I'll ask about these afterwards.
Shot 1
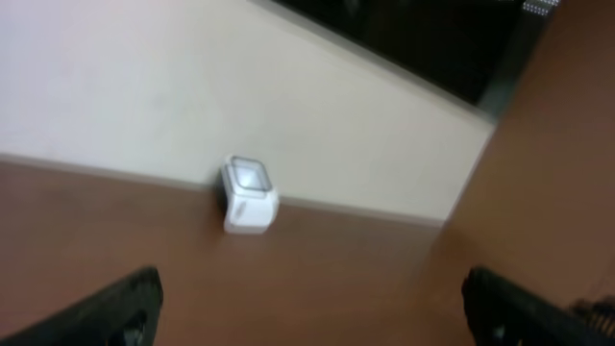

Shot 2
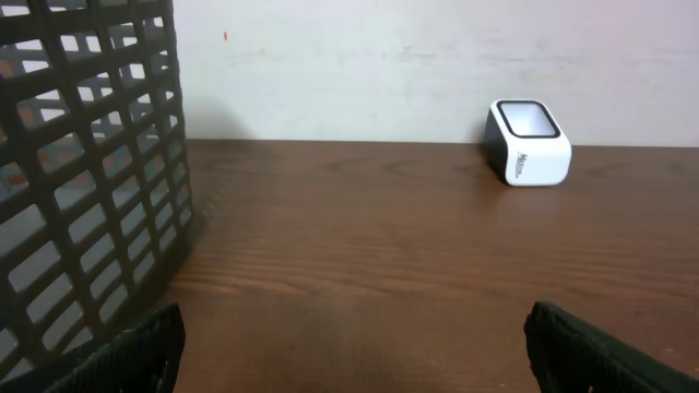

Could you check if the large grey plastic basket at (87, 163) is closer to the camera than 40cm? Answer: Yes
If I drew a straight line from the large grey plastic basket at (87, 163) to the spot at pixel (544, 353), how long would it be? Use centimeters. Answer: 22.9
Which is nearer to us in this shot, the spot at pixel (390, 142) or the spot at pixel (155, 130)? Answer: spot at pixel (155, 130)
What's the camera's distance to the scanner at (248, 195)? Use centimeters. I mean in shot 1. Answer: 52.5
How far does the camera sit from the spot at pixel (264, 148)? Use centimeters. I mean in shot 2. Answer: 57.5
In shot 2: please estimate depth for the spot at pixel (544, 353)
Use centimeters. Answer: 8.4
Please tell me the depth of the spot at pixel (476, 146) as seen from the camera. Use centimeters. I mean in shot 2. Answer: 60.9
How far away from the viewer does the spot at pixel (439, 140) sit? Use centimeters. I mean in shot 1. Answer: 90.3
